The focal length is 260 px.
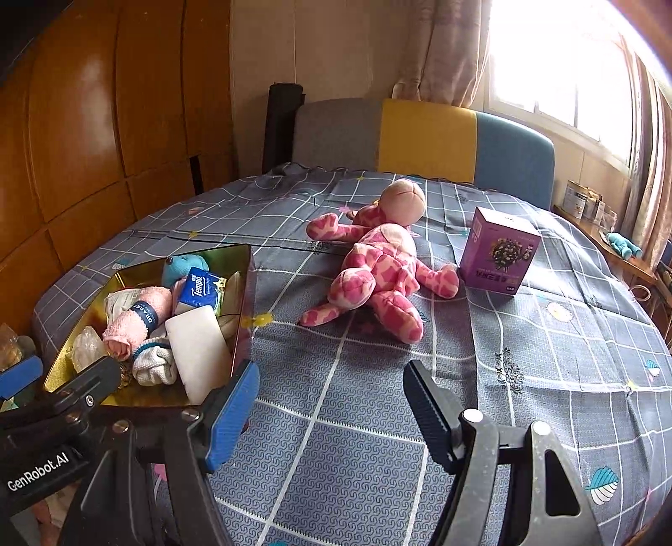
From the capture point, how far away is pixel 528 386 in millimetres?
218

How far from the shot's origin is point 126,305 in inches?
10.41

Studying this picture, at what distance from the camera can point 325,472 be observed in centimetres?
17.0

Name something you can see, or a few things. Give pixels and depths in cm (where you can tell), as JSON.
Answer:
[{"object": "pink spotted plush", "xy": [378, 269]}, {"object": "box", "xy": [139, 397], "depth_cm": 21.2}, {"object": "purple carton", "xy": [499, 256], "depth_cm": 31.9}]

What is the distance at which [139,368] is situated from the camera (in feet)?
0.628

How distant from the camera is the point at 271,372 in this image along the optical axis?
0.824 feet

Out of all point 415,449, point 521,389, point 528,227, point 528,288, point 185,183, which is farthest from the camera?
point 185,183

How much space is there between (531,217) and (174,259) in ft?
2.659

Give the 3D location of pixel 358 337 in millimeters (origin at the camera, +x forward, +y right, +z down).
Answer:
(290, 32, 50)

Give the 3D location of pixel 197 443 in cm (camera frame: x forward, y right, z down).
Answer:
(6.2, -4.1, 4.7)

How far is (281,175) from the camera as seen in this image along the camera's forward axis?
0.981 m

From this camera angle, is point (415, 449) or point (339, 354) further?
point (339, 354)

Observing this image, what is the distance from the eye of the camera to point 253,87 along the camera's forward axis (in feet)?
3.394

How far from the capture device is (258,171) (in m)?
1.342

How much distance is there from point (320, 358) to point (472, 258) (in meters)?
0.266

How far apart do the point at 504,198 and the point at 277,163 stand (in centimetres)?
95.6

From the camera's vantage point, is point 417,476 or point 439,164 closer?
point 417,476

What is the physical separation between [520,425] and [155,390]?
387 mm
